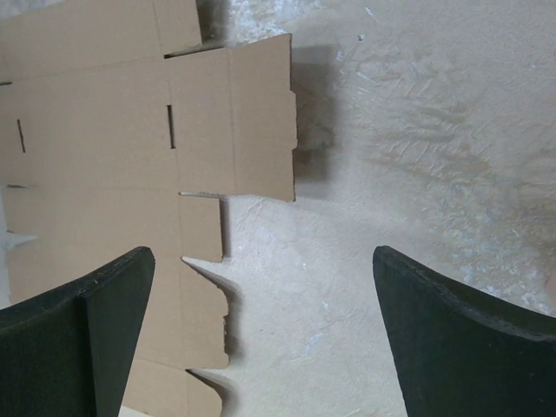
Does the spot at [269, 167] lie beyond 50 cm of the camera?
No.
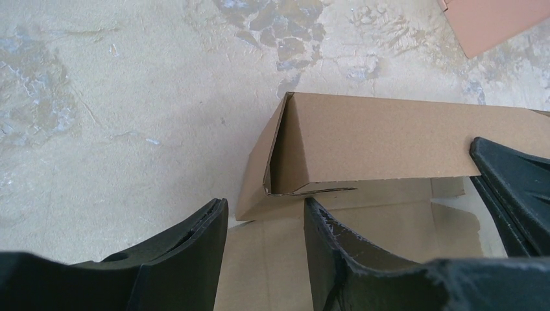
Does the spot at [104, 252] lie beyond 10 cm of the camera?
Yes.
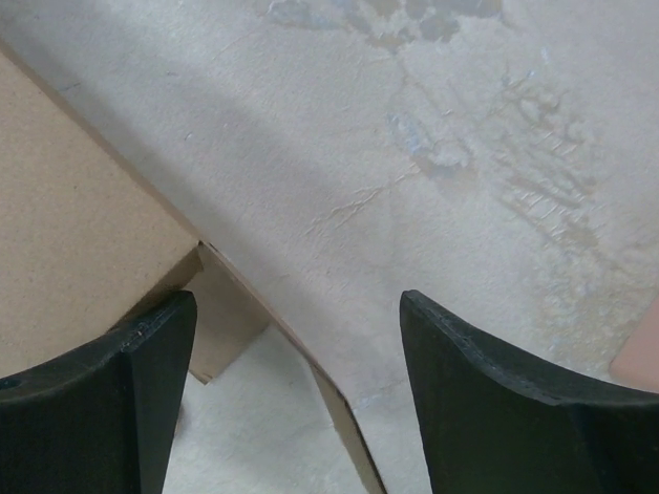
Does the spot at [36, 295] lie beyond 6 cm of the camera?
Yes.
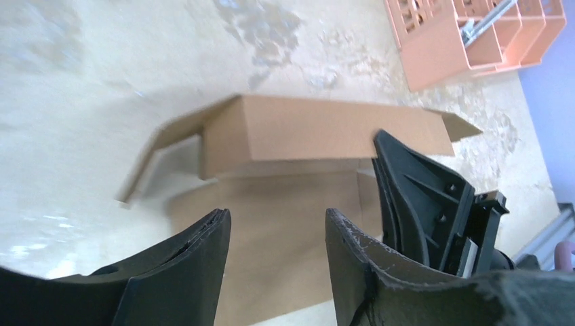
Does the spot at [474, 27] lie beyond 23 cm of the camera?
Yes.
